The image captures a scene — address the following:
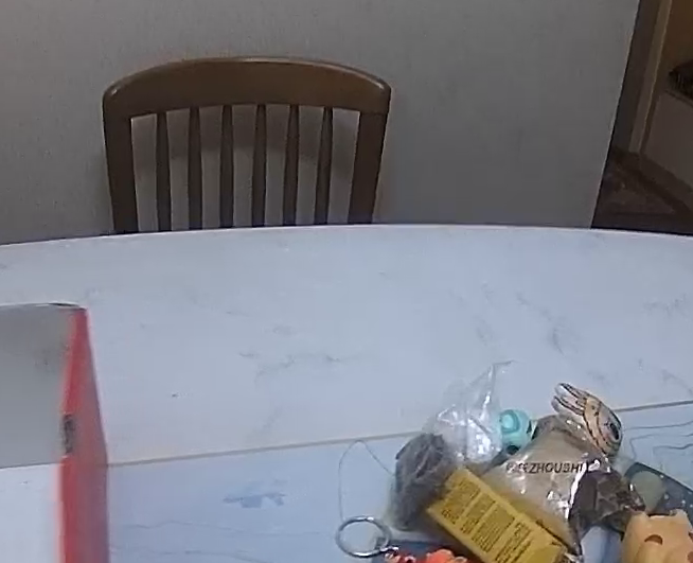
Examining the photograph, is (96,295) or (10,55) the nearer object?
(96,295)

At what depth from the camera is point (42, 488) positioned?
0.425 m

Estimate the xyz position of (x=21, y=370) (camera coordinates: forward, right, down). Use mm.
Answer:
(410, -180, 44)

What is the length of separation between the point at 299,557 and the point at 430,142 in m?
1.144

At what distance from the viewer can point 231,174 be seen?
1.296 m

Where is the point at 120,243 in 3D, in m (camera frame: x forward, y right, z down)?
(0.696, -0.204, -0.038)

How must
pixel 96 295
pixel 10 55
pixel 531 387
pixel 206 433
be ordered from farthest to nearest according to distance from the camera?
pixel 10 55 → pixel 96 295 → pixel 531 387 → pixel 206 433

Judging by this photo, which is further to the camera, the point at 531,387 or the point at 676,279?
the point at 676,279

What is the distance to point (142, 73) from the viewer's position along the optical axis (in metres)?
1.148

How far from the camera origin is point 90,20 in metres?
1.191

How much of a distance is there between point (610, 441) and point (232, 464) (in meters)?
0.236

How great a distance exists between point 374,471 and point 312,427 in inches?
2.14

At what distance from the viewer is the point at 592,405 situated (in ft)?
1.592

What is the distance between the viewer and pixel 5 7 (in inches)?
44.72

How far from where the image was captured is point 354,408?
51.9 cm

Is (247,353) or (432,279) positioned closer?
(247,353)

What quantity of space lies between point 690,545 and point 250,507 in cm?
24.1

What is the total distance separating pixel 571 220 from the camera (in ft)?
5.315

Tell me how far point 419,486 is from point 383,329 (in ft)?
0.690

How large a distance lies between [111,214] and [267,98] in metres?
0.359

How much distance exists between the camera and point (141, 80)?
45.01 inches

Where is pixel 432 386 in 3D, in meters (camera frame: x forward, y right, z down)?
(0.545, 0.060, 0.073)

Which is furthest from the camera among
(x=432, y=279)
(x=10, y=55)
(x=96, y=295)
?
(x=10, y=55)
